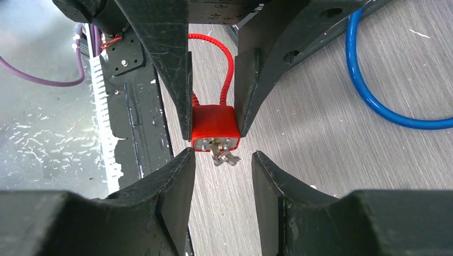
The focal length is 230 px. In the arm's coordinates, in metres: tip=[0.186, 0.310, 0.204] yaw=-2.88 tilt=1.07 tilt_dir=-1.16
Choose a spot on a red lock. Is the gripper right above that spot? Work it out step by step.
Red lock: pixel (214, 128)
Spot straight below the gripper: (227, 155)
Gap right in the image ≈ -0.007 m
Gap up in the image ≈ 0.019 m
Image right, in the arm's axes = (cos(yaw), sin(yaw)) = (cos(-2.88), sin(-2.88)) = (-0.966, -0.259)
Image up, in the arm's axes = (-sin(yaw), cos(yaw)) = (0.259, -0.966)
Move = gap right * image right + gap up * image up = -0.007 * (-0.966, -0.259) + 0.019 * (0.259, -0.966) = (0.012, -0.017) m
New position = tip + move = (0.186, 0.310) + (0.012, -0.017) = (0.198, 0.293) m
Length of the move = sqrt(0.012^2 + (-0.017)^2) = 0.021 m
Lined up (within 0.02 m)? 0.021 >= 0.02, so no
